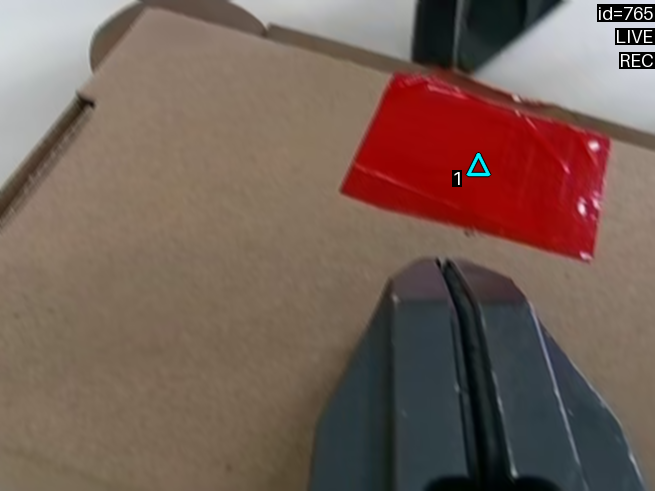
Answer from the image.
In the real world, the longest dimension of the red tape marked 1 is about 4.4 cm.
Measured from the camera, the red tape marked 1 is 12.0 cm away.
